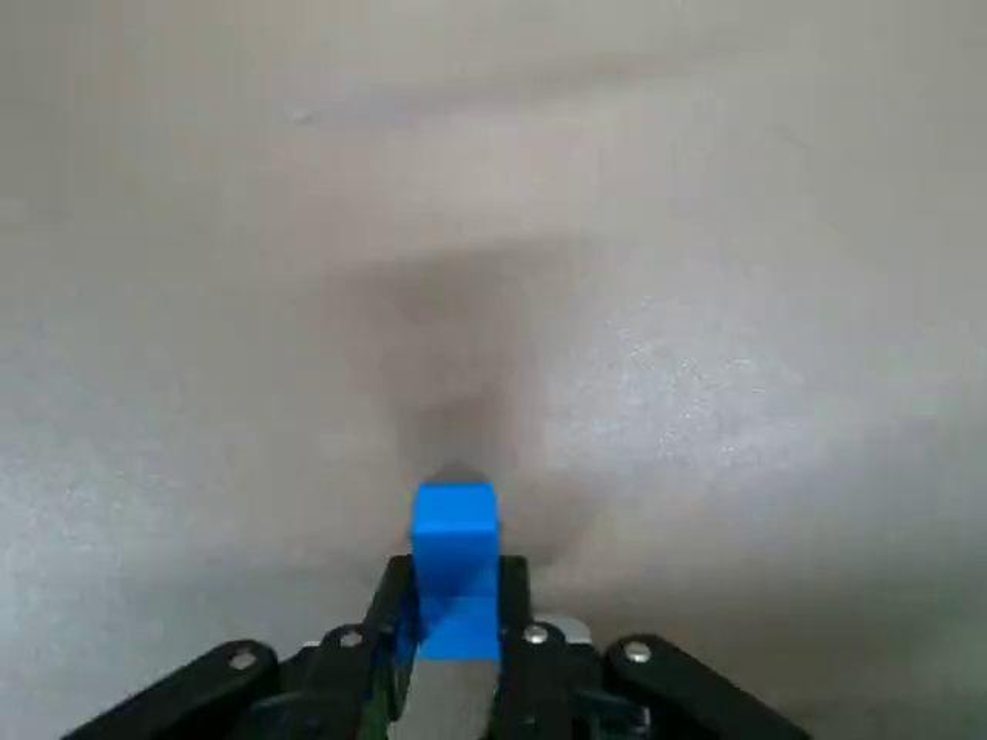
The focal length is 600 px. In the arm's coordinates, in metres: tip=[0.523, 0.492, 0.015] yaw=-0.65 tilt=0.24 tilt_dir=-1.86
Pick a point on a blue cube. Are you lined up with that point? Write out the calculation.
Blue cube: pixel (458, 563)
Spot straight below the gripper: (462, 581)
Gap right in the picture ≈ -0.001 m
Gap up in the picture ≈ 0.014 m
Picture right, in the arm's axes = (cos(yaw), sin(yaw)) = (cos(-0.65), sin(-0.65)) = (0.796, -0.605)
Picture up, in the arm's axes = (-sin(yaw), cos(yaw)) = (0.605, 0.796)
Move = gap right · picture right + gap up · picture up = -0.001 · (0.796, -0.605) + 0.014 · (0.605, 0.796) = (0.008, 0.012) m
New position = tip + move = (0.523, 0.492) + (0.008, 0.012) = (0.531, 0.504) m
Distance to move = √(0.008² + 0.012²) = 0.014 m
Lined up (within 0.02 m)? 0.014 < 0.02, so yes
